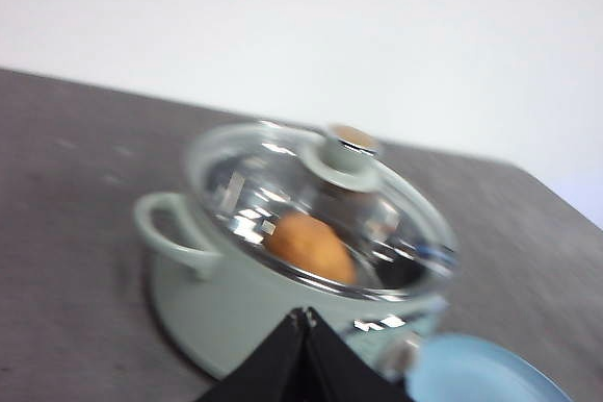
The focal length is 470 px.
which direction should the gripper slide sideways so it gets closer to the plate located at (465, 373)? right
is the lid too far away for the fingertips if they can only reach 0.69 metres? Write 1 for yes and 0 for no. 0
Determine whether the lid is down or up from the plate located at (465, 373) in the image. up
